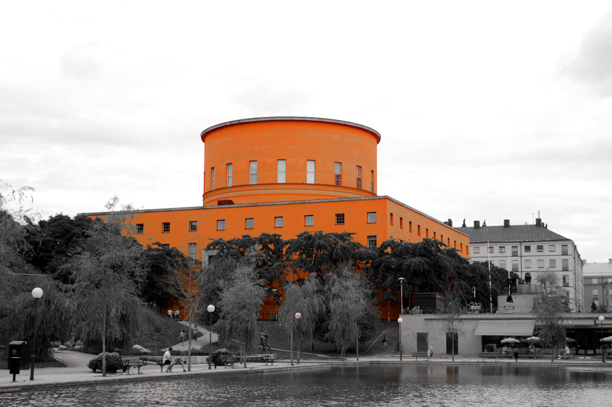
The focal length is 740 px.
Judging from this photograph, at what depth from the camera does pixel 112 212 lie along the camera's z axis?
3209cm

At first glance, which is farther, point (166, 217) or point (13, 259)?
point (166, 217)

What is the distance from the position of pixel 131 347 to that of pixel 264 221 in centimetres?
2611

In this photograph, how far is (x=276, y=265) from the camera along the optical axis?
5888cm

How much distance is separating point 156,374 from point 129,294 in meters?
3.95

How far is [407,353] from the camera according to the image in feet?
183

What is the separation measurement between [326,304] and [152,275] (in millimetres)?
17371

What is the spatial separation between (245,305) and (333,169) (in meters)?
35.0

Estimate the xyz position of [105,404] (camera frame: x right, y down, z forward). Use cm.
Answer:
(-525, 526, 1934)

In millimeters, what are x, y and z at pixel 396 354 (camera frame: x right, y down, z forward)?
(6605, 11016, 54062)

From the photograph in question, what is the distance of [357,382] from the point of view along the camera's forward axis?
27.6 metres

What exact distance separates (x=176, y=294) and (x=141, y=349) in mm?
14373

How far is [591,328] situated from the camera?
170 feet

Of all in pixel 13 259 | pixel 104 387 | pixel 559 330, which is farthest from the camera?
pixel 559 330

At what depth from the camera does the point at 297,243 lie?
2339 inches

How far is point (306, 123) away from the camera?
7144 centimetres

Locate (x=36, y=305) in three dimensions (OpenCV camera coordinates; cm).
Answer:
(-1050, 398, 2877)

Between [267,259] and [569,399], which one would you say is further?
[267,259]

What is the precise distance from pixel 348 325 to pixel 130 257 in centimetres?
2031

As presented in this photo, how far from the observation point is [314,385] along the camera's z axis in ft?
85.3

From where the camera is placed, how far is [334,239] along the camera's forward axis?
5838 cm

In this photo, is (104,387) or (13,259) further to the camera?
(13,259)

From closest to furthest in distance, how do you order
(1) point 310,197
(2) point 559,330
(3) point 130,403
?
1. (3) point 130,403
2. (2) point 559,330
3. (1) point 310,197
